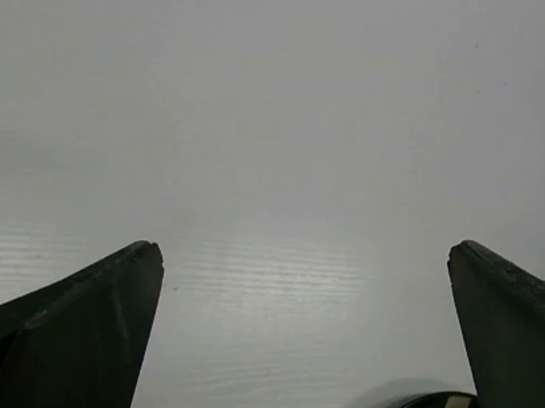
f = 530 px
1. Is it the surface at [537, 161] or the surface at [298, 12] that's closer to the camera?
surface at [298, 12]
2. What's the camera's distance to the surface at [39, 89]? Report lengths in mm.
323
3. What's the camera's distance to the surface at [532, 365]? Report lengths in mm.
90
